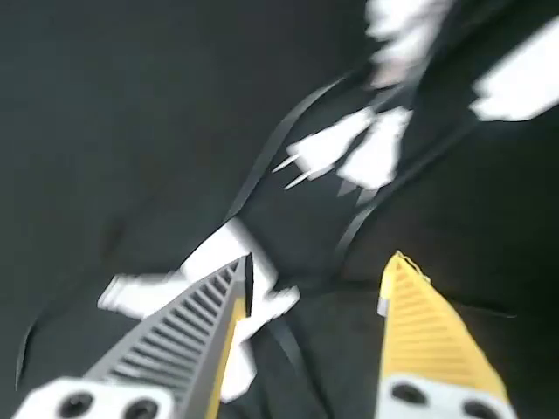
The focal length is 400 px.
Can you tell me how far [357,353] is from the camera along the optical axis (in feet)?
0.836

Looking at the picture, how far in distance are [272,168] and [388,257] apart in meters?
0.088

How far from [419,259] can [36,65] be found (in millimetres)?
266

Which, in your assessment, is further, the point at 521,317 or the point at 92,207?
the point at 92,207

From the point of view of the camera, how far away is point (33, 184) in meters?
0.268

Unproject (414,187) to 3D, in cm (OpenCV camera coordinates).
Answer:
(8.3, -1.0, 22.9)

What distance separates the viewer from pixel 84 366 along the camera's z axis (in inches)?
11.43

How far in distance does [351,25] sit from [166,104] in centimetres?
11.7

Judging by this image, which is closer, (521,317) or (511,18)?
(511,18)

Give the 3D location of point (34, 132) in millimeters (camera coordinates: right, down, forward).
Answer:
(-154, -47, 260)

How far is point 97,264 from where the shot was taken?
272 mm

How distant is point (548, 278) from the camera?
228mm

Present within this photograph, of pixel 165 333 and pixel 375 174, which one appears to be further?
pixel 375 174

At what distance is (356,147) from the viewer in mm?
229

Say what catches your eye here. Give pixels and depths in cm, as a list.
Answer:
- plugs (327, 147): 23.2 cm
- desk (105, 132): 25.3 cm

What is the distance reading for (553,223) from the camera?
222mm

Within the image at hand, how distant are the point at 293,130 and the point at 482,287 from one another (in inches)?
5.69

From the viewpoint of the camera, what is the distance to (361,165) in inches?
9.09
